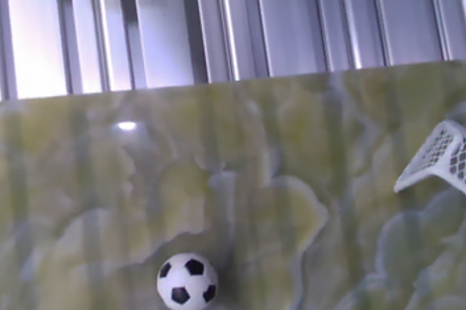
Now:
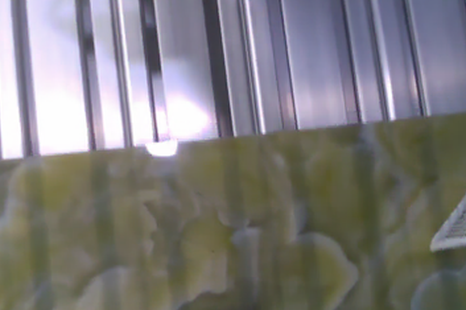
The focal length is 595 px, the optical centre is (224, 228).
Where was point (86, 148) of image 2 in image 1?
[64, 92]
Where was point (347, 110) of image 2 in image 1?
[316, 58]
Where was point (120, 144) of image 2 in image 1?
[98, 89]
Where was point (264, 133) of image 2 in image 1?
[238, 80]
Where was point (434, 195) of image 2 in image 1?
[399, 141]
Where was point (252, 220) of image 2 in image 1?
[227, 164]
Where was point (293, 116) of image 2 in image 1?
[265, 64]
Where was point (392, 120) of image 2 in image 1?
[358, 69]
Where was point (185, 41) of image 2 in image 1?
out of view
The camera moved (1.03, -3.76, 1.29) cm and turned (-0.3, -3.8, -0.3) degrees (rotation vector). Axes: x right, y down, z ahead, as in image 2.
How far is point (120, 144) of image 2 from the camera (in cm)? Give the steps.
Same point in image 1: (98, 89)
Lens distortion: small
With the camera's turn undone = (98, 89) rotated by (0.3, 3.8, 0.3) degrees = (139, 87)
Disparity in y = 87 - 144 = -57 px
Pixels from centre = 87 - 228 = -141 px
Depth = (focal length · move down - pixels from centre · move ahead) / disparity = (595 · (-3.76) - (-141) · 1.29) / (-57) = (-2237.2 - (-181.89)) / (-57) = -2055.31 / (-57) = 36.1 cm
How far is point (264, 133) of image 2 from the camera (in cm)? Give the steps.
Same point in image 1: (238, 80)
Lens distortion: small
With the camera's turn undone = (238, 80) rotated by (0.3, 3.8, 0.3) degrees = (278, 76)
Disparity in y = 76 - 133 = -57 px
Pixels from centre = 76 - 228 = -152 px
Depth = (focal length · move down - pixels from centre · move ahead) / disparity = (595 · (-3.76) - (-152) · 1.29) / (-57) = (-2237.2 - (-196.08)) / (-57) = -2041.12 / (-57) = 35.8 cm
